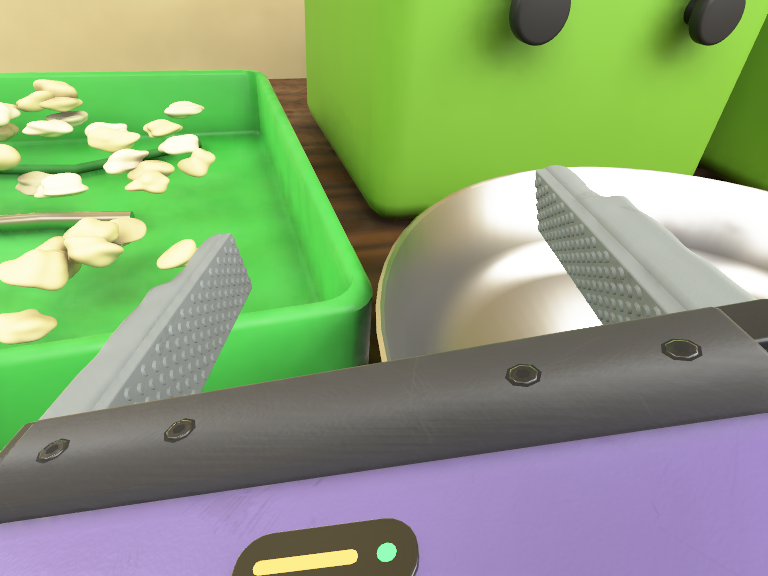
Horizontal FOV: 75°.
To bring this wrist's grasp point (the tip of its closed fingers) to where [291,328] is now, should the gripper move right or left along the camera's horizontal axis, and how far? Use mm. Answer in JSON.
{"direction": "left", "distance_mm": 52}

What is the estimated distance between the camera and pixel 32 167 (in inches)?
22.52

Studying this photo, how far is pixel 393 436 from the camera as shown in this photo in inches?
2.50

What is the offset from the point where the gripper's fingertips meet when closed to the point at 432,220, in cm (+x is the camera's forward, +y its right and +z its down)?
(18.0, 3.5, -2.9)

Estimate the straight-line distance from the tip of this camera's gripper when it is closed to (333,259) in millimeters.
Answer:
161

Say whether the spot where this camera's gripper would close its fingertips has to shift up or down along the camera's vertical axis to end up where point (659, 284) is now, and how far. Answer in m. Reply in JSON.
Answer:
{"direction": "down", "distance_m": 0.020}

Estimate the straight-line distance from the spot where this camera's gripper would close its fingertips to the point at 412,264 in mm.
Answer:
152

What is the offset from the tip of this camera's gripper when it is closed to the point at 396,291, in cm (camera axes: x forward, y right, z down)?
(11.8, 0.7, 2.3)

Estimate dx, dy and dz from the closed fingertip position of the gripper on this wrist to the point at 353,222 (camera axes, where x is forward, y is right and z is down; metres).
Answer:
(0.381, -0.035, -0.054)

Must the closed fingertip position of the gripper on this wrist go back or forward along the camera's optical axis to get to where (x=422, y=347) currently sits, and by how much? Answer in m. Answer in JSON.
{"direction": "forward", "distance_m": 0.144}

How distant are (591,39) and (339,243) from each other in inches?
14.11

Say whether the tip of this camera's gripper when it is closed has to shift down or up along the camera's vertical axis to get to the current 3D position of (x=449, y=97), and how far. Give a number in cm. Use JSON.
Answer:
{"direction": "up", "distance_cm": 16.5}

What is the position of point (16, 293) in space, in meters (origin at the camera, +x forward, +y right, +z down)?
(0.408, -0.301, 0.005)

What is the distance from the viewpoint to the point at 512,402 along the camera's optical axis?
64 mm

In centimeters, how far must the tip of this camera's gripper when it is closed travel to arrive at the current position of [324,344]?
12.7

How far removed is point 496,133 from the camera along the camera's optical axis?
52.5 cm

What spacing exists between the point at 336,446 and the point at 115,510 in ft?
0.095

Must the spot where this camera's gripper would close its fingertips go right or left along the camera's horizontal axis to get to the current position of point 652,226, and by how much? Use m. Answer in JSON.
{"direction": "right", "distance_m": 0.063}

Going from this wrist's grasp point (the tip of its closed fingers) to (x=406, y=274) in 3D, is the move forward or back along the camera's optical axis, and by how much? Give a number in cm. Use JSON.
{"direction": "forward", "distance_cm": 14.0}

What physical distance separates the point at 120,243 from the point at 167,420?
370mm
